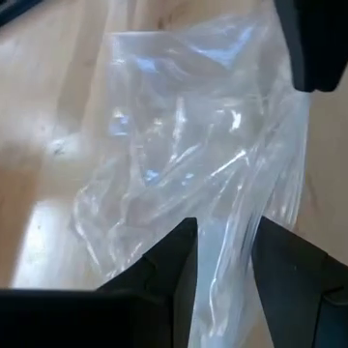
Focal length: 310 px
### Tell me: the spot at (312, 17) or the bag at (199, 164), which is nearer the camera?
the spot at (312, 17)

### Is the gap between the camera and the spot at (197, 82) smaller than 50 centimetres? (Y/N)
Y

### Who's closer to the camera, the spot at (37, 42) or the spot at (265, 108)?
the spot at (265, 108)

